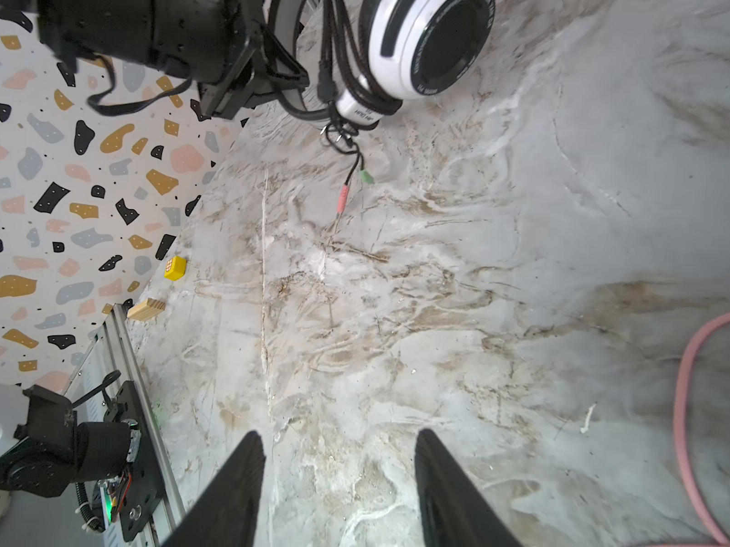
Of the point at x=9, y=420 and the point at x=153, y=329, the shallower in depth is the point at x=9, y=420.
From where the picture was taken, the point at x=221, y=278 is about 17.0 inches away.
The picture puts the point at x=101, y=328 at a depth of 22.9 inches.
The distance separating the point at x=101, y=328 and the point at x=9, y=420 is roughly 14.8 inches.
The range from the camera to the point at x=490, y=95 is 12.3 inches.
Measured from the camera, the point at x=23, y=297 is 19.2 inches away.
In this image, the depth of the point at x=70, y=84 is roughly 17.2 inches.
